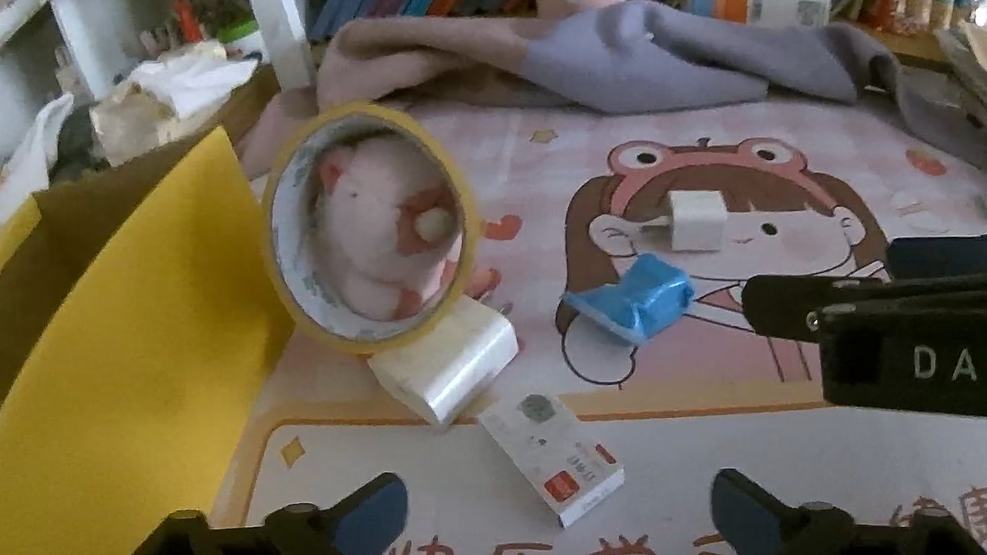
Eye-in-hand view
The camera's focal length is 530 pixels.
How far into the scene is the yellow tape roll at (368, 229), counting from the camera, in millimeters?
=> The yellow tape roll at (368, 229) sits about 187 mm away.
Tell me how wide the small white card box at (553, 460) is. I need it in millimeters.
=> Somewhere near 30 mm.
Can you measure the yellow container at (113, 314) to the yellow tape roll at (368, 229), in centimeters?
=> They're about 10.9 cm apart.
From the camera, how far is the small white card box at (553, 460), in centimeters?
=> That's 19.3 cm.
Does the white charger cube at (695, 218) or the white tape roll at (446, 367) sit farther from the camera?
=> Probably the white charger cube.
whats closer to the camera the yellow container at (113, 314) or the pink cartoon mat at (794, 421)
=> The yellow container, I think.
